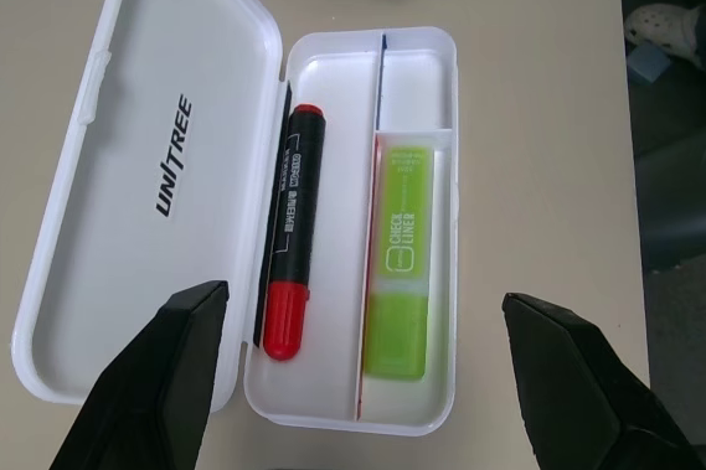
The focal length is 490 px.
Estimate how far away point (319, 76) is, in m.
0.258
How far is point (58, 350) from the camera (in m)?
0.149
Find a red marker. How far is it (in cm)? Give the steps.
Location: (289, 270)
Edges: (275, 230), (312, 234)
Span in pixels = sqrt((312 - 275)**2 + (234 - 230)**2) = 37 px
Actual span ~ 1.7 cm
Depth = focal length * actual span / span in pixels = 490 * 1.7 / 37 = 22.5 cm
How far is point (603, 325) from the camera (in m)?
0.199
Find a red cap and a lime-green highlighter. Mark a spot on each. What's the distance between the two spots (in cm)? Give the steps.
Red cap: pixel (287, 297), depth ~ 21.1 cm
Lime-green highlighter: pixel (397, 305), depth ~ 20.4 cm
Difference across the image ~ 4.7 cm
Depth difference = 21.1 - 20.4 = 0.7 cm
Total distance = sqrt(difference across the image**2 + depth difference**2) = sqrt(4.7**2 + 0.7**2) = 4.8 cm
